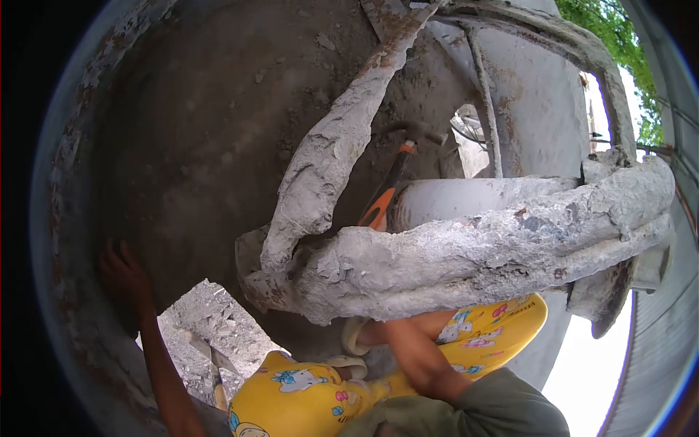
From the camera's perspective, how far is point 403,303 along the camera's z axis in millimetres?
151

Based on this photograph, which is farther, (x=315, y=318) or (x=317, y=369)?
(x=317, y=369)

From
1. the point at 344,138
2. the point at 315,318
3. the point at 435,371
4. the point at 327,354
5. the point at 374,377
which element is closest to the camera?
the point at 344,138

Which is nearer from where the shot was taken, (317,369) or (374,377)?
(317,369)

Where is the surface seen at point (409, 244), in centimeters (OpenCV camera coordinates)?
(2.3, 1.4, 13.9)

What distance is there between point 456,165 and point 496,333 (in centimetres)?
55.4

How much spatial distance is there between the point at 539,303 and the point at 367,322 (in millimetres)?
356

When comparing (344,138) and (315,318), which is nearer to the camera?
(344,138)

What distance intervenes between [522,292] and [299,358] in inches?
18.90

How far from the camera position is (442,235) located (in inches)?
5.22

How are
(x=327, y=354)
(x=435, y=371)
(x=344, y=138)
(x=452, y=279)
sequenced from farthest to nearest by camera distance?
(x=327, y=354) → (x=435, y=371) → (x=344, y=138) → (x=452, y=279)

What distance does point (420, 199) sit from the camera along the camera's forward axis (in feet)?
1.292

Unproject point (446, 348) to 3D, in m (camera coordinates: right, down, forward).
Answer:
(0.144, 0.247, 0.377)

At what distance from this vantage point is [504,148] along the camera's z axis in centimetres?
85.3

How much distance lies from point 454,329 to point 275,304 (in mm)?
316

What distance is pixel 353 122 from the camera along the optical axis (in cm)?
15.7

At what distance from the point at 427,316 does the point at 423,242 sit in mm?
359

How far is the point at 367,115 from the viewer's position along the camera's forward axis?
164 mm

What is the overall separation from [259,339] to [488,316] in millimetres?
993

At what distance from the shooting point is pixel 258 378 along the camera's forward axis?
161 millimetres

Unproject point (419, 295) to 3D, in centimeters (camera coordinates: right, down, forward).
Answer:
(3.1, 5.0, 14.7)

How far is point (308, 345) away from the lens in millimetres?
434

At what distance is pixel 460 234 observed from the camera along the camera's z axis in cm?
12.7
